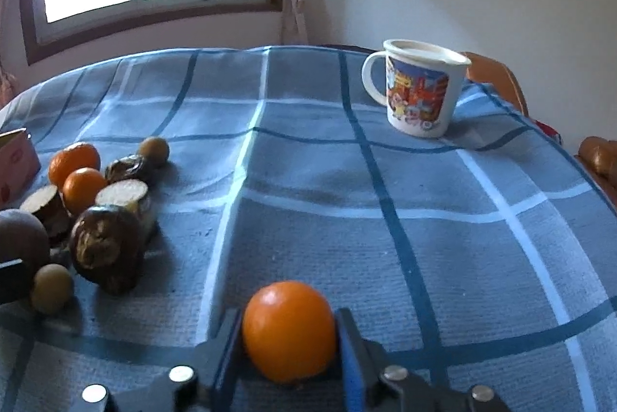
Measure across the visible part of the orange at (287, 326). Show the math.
Physical size ~ 3.8 cm
Endpoints: (282, 281), (295, 383)
Size in the image = sqrt((295 - 282)**2 + (383 - 281)**2) = 103 px
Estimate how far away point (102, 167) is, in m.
0.220
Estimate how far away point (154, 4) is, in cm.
106.5
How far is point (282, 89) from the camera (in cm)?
33.6
